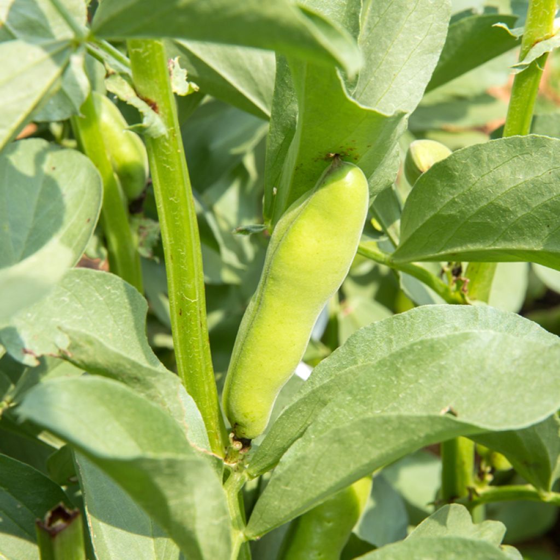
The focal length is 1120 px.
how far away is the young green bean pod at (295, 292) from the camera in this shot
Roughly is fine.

That's 35 centimeters.

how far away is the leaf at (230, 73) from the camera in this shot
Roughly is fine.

That's 46 centimeters.

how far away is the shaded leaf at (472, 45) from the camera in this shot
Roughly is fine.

That's 48 centimeters.

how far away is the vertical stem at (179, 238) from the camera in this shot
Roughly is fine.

That's 35 centimeters.

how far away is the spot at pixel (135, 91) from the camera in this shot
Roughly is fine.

That's 34 centimeters.

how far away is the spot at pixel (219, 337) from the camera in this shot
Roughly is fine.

That's 58 centimeters.

